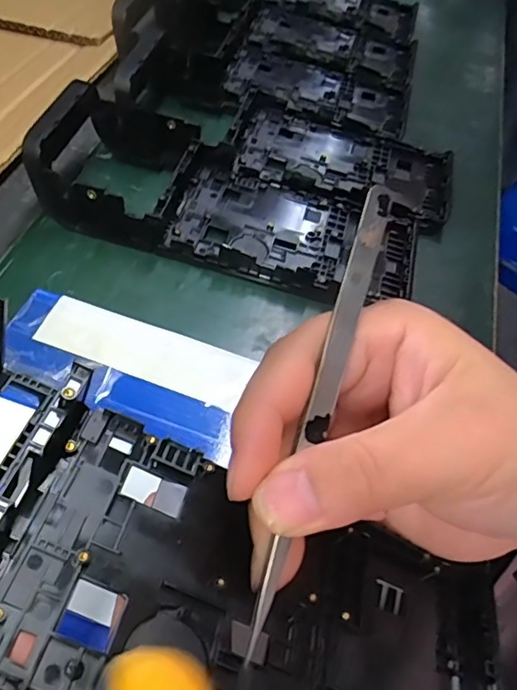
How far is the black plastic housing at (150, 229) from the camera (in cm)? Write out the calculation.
Edge pixels: (30, 128), (410, 294)
Real size parallel to the image plane: about 23.0 cm
Size in the image = sqrt((410 - 30)^2 + (294 - 128)^2) = 415 px
Focal length: about 550 px
Depth = focal length * real size / size in the image = 550 * 23.0 / 415 = 30.5 cm
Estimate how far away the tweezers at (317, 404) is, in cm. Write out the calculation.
Edge pixels: (383, 186), (244, 667)
Real size parallel to the image plane: about 13.6 cm
Size in the image = sqrt((383 - 244)^2 + (667 - 186)^2) = 501 px
Depth = focal length * real size / size in the image = 550 * 13.6 / 501 = 14.9 cm
